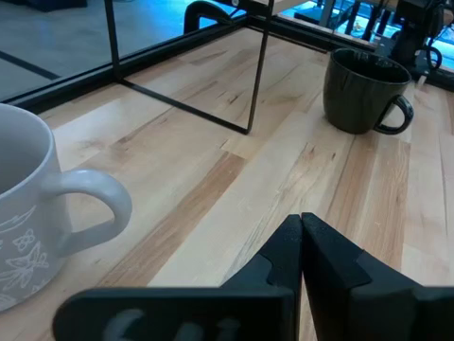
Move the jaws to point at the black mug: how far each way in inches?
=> 4.1 in to the right, 1.4 in up
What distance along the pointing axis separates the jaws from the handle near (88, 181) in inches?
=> 2.1 in
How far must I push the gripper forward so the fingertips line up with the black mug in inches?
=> 11.2 in
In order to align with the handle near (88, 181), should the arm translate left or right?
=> left
